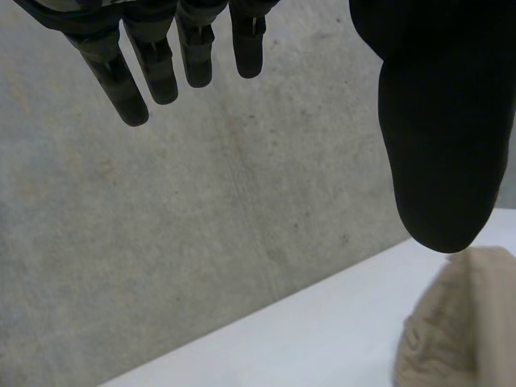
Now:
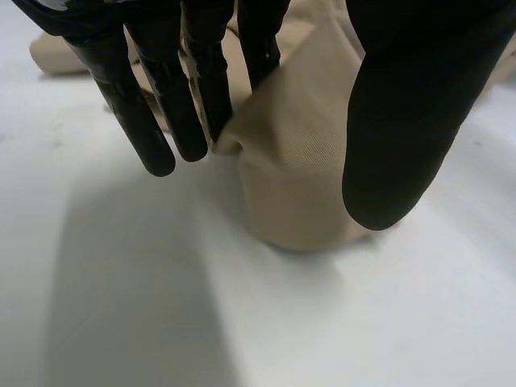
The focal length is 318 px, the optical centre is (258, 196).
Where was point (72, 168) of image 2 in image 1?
out of view
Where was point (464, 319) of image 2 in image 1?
out of view
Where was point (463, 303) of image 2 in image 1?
out of view
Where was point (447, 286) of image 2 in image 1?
out of view
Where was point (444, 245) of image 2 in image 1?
out of view
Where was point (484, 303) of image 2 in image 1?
out of view
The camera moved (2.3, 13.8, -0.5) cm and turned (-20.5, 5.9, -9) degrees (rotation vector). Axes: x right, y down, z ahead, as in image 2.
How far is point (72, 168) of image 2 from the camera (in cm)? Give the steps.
In image 1: out of view, so can't triangulate
Estimated depth ≈ 39.0 cm
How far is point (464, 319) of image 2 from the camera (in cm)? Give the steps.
In image 1: out of view, so can't triangulate
Estimated depth ≈ 26.0 cm
